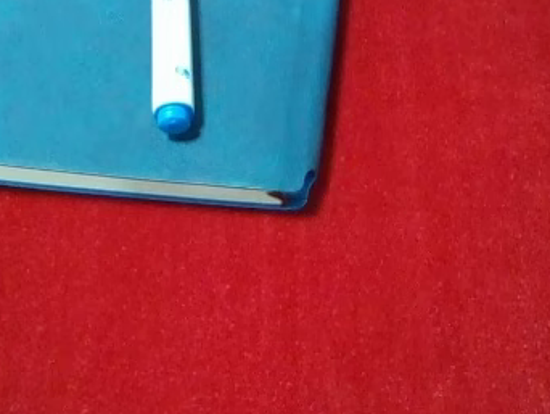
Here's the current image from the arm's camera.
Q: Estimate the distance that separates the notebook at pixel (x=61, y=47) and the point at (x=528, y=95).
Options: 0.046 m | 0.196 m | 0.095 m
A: 0.196 m
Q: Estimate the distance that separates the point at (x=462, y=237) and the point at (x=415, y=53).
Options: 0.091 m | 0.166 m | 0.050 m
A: 0.091 m
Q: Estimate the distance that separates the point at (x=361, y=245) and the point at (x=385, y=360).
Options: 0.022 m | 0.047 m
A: 0.047 m
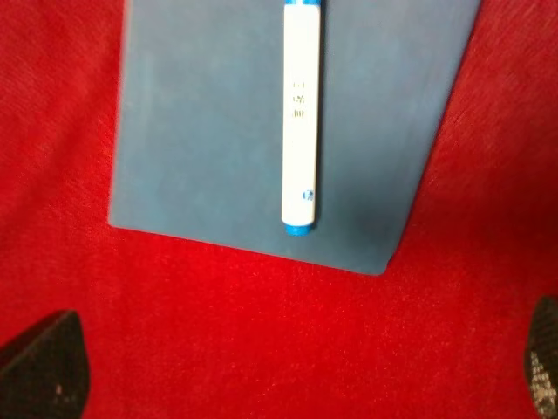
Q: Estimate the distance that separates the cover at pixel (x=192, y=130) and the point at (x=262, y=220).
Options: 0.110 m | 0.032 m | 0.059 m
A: 0.059 m
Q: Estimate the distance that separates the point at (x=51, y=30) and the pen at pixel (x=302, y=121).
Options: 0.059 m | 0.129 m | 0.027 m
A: 0.129 m
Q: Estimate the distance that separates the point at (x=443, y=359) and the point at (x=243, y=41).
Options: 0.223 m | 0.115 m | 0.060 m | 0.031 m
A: 0.223 m
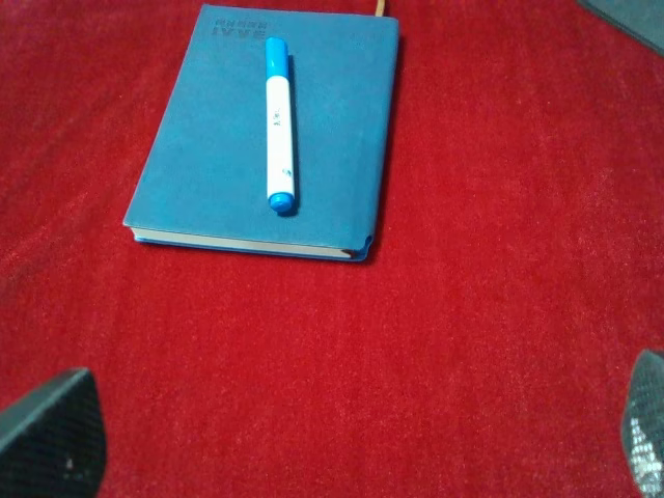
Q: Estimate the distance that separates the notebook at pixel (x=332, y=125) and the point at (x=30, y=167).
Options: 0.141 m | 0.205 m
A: 0.205 m
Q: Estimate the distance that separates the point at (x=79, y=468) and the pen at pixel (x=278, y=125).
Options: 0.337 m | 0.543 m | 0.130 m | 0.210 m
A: 0.337 m
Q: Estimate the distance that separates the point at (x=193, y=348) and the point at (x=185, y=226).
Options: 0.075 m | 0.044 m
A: 0.075 m
